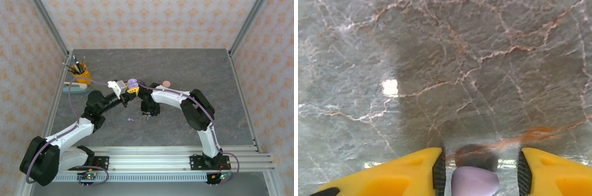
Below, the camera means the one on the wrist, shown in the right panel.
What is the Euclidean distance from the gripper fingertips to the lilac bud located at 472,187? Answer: 1.2 centimeters from the fingertips.
